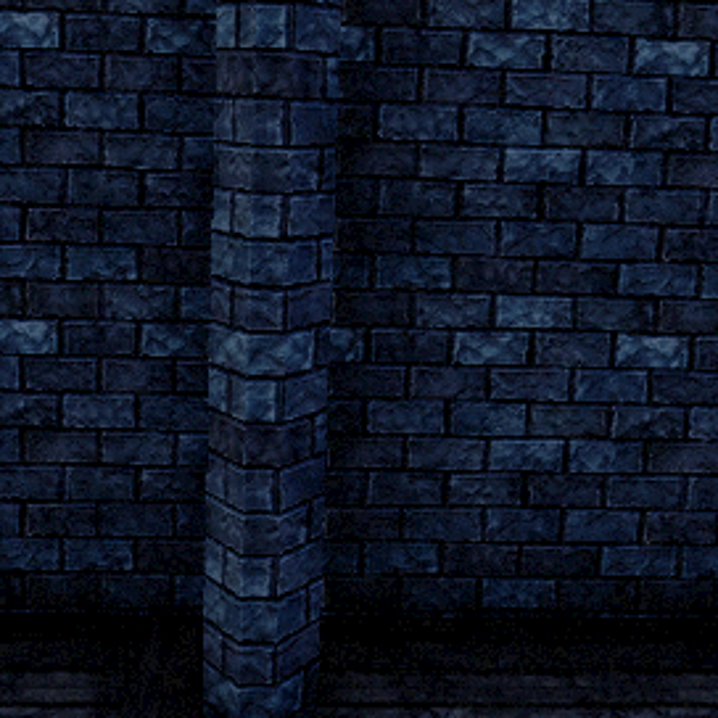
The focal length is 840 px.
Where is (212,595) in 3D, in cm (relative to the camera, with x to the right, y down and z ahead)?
(-61, 95, 395)

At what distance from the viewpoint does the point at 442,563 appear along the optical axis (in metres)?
4.71

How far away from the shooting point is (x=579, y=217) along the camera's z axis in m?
4.16

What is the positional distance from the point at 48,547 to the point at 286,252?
2251 millimetres

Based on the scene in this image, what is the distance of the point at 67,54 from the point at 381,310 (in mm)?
1978

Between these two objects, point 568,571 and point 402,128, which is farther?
point 568,571

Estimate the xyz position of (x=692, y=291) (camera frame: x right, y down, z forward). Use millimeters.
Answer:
(1717, -363, 4284)

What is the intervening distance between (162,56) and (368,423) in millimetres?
2100

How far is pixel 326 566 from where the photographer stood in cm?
470

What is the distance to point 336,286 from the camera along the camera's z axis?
426 centimetres

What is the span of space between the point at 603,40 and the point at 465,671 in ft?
10.3

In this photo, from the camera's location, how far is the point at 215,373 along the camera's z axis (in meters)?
3.67

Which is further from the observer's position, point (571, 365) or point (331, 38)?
point (571, 365)

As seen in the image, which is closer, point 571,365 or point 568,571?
point 571,365

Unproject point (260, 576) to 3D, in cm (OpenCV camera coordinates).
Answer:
(-40, 85, 379)

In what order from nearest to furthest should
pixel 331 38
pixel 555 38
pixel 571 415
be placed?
pixel 331 38, pixel 555 38, pixel 571 415

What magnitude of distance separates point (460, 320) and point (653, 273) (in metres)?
1.01

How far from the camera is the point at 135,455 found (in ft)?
14.8

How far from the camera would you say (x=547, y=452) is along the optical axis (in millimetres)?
4534

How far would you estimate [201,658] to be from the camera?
4.45m

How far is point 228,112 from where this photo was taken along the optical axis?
3.30 m

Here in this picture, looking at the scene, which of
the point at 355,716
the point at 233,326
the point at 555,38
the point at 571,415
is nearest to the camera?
the point at 233,326

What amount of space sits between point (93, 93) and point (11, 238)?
0.82m
